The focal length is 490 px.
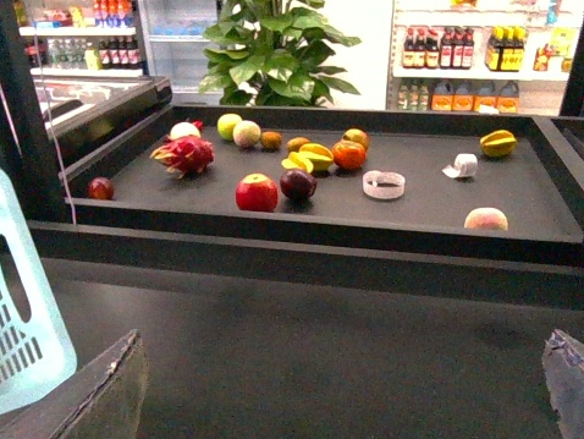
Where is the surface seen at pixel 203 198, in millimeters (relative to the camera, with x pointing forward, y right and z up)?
(1182, -214, 50)

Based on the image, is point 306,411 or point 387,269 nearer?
point 306,411

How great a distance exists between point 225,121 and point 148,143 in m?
0.245

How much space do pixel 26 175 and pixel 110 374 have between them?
998 mm

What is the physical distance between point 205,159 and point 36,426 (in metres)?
1.269

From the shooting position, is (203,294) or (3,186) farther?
(203,294)

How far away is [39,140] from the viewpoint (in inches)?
36.28

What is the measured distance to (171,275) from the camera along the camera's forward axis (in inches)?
35.69

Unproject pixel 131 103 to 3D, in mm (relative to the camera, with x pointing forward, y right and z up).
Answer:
(1505, -494, 357)

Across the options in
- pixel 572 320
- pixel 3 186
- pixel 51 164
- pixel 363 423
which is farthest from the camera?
pixel 51 164

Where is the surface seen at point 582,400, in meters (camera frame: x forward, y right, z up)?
(0.085, 0.052, -0.032)

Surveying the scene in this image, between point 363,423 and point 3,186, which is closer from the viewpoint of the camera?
point 3,186

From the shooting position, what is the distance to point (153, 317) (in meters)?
0.807

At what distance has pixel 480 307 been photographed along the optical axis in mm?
798

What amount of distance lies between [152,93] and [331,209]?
839 millimetres

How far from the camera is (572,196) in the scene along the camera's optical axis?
1072mm

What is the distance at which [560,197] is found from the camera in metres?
1.130

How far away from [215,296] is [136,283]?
0.158m

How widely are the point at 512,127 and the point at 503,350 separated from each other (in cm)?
96.9

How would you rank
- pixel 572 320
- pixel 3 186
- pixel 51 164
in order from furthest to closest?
pixel 51 164
pixel 572 320
pixel 3 186

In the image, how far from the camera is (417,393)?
0.655 m

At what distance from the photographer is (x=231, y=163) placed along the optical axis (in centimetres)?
136.0

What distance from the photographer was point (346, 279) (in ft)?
2.792
